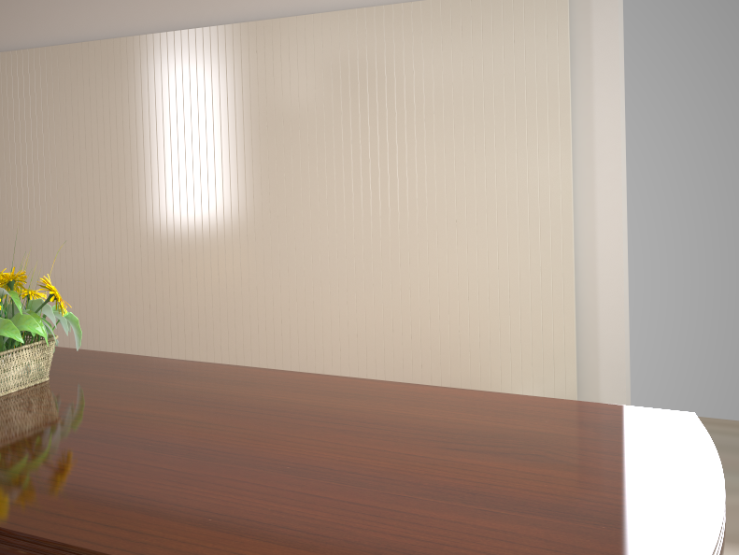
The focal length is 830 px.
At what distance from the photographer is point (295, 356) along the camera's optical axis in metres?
4.53

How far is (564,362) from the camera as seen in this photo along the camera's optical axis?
3906mm

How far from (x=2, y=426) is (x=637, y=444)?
978 mm

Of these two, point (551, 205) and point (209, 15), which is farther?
point (209, 15)

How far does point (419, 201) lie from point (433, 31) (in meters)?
0.84

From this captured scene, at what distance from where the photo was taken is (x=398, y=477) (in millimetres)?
1103

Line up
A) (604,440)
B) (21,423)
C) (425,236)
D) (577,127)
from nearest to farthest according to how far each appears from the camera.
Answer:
(604,440)
(21,423)
(577,127)
(425,236)

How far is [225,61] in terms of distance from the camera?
4469 mm

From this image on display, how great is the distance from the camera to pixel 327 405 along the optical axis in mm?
1419

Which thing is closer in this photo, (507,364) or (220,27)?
(507,364)

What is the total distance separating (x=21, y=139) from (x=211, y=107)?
4.96 feet

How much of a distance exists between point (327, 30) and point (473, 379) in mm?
1914

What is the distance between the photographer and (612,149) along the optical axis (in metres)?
3.74

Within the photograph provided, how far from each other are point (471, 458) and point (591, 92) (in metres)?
2.93

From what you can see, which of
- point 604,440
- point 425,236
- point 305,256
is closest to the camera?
point 604,440

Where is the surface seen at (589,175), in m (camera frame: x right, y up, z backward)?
(1.01, 0.47, -3.80)

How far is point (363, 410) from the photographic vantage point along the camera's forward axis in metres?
1.39

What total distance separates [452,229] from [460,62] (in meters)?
0.81

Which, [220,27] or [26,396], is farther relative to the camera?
[220,27]

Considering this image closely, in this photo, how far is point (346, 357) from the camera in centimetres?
440

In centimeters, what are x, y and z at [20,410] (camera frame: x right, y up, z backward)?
(-60, -23, -143)

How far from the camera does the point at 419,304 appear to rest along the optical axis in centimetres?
418

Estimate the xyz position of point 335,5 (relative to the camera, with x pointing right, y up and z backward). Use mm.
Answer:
(-175, 1428, -4214)
